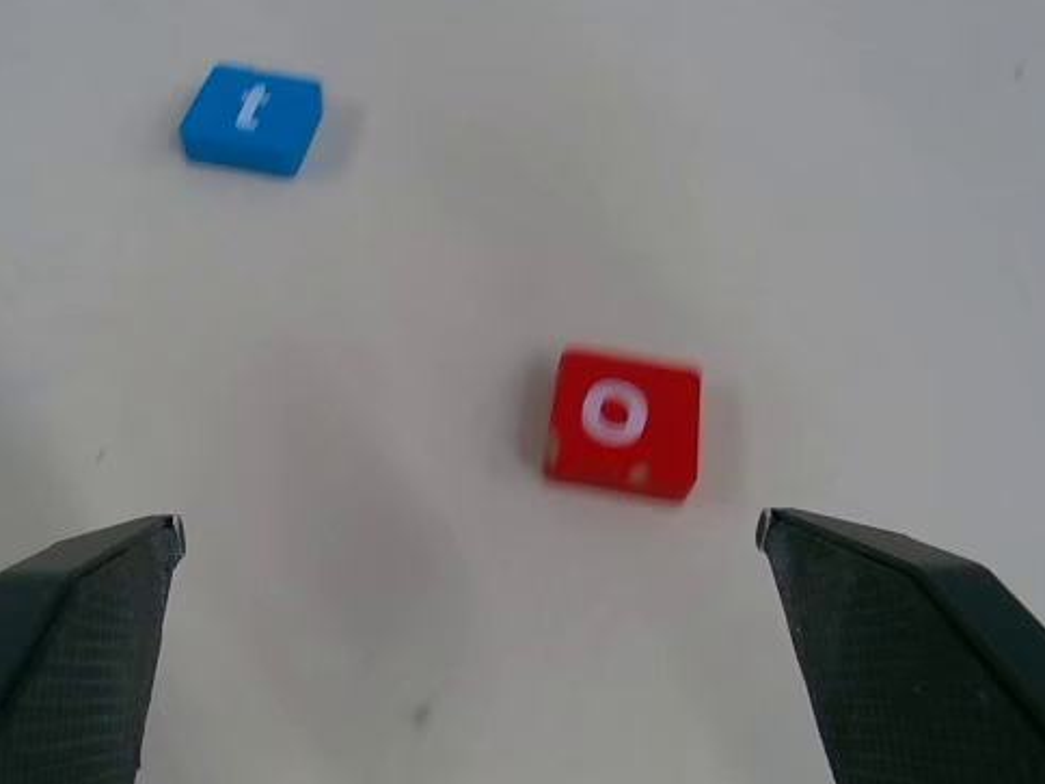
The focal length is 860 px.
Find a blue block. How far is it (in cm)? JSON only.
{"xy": [251, 117], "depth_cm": 24.2}
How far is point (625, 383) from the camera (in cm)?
19.7
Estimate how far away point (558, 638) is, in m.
0.18
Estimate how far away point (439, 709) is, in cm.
17.2
